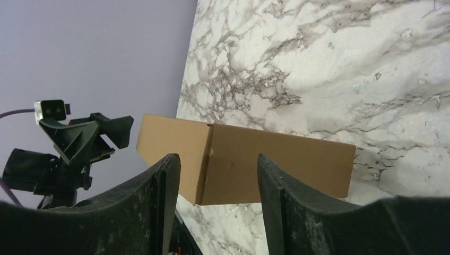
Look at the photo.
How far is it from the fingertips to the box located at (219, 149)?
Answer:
21 mm
